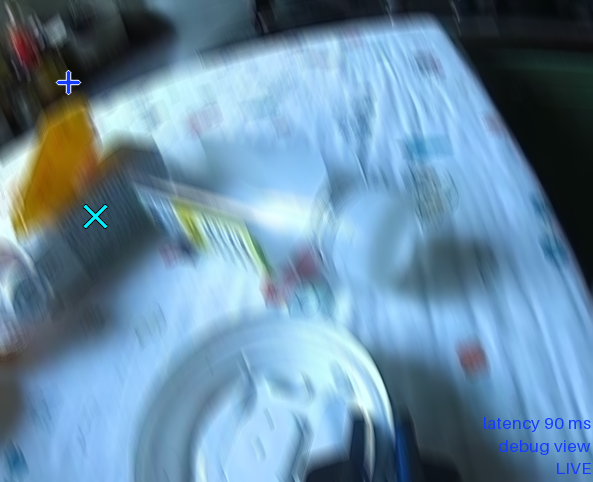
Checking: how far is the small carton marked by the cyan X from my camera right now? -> 24.2 cm or so.
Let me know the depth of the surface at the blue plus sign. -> The camera is 86.9 cm from the surface at the blue plus sign.
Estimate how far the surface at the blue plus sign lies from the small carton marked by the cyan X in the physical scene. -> It comes to 85.3 cm.
